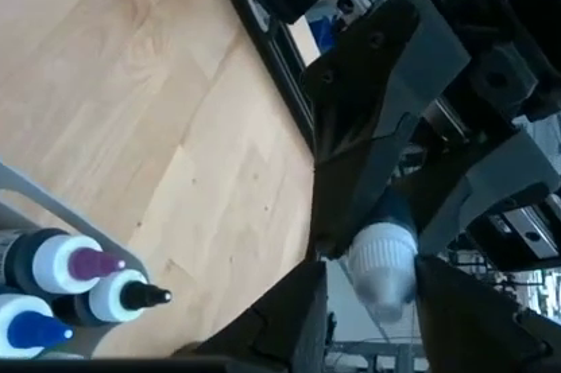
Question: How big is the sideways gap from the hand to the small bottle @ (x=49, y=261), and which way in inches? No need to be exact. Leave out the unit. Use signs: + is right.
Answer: -5

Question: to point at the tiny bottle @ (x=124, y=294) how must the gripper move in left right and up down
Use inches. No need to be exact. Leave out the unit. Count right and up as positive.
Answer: -4, -3

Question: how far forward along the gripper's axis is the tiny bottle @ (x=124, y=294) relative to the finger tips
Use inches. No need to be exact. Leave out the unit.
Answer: 4

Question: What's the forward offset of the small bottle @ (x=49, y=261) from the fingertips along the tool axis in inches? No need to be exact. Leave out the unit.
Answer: 3

